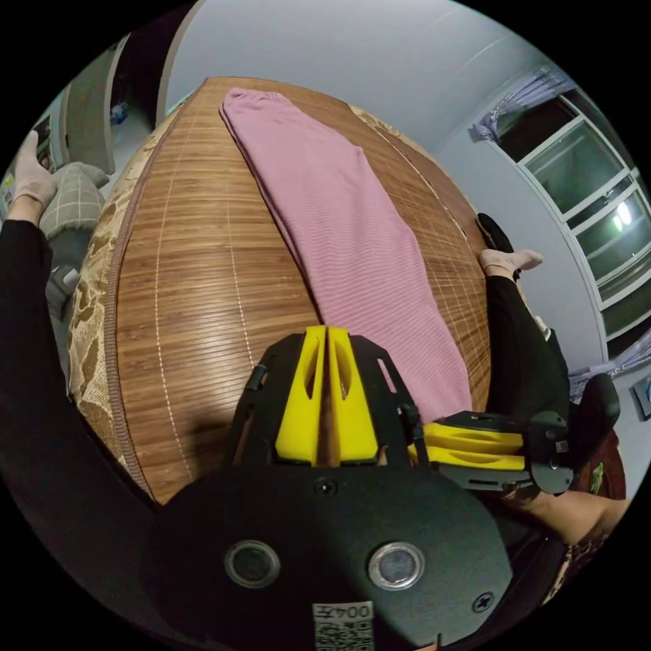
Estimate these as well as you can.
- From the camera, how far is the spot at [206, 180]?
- 0.180 meters
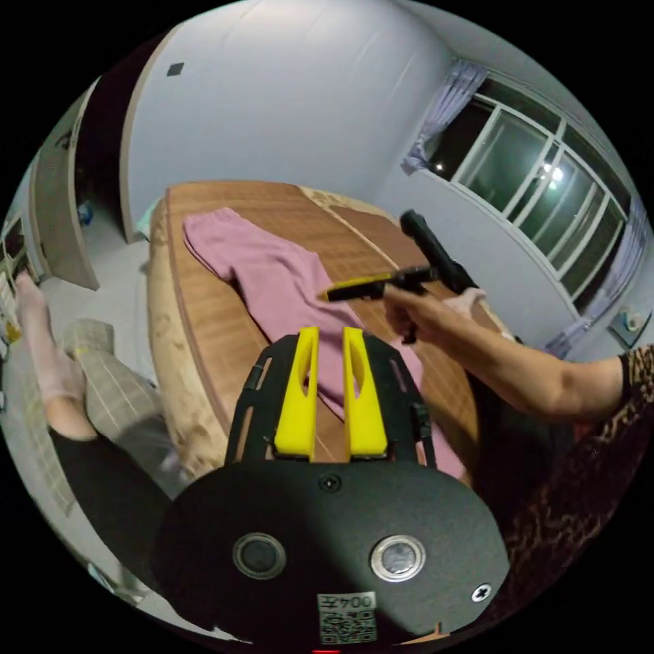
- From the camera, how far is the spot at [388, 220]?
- 1.309 meters
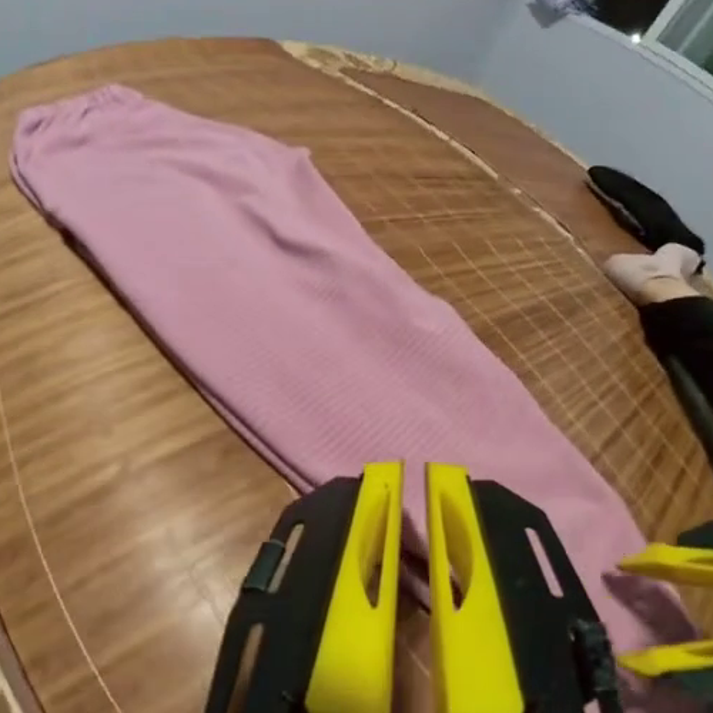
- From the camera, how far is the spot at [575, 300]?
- 0.481 meters
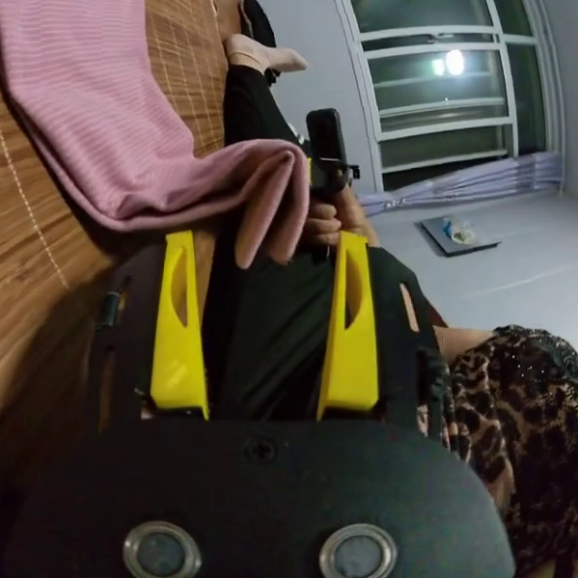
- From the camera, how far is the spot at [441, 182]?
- 2.017 meters
